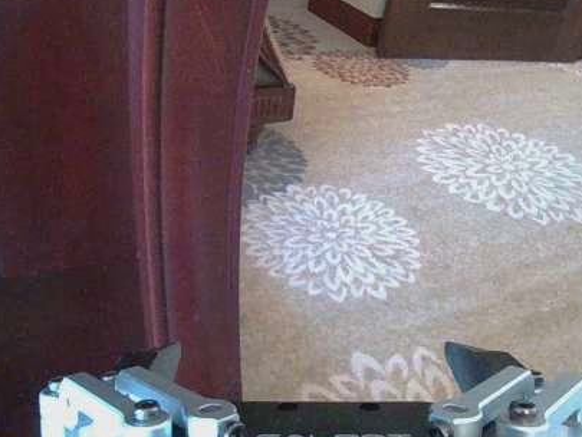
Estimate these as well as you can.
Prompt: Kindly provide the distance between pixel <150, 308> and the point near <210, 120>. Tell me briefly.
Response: Estimated: 15.3 cm.

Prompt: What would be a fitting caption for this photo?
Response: A gripper's view of dark reddish wood furniture beside a beige carpet with a flower pattern.

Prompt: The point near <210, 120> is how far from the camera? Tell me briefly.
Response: Looks like 33.9 cm.

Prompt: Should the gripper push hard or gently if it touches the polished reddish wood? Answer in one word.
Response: Gently

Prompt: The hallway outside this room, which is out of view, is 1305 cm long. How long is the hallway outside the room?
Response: The hallway is 1305 cm long.

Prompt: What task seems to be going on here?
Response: The gripper seems to be moving past wooden furniture in a carpeted room with nothing held in its jaws.

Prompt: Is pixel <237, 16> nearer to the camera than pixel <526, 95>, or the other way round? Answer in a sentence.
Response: Pixel <237, 16> is nearer the lens.

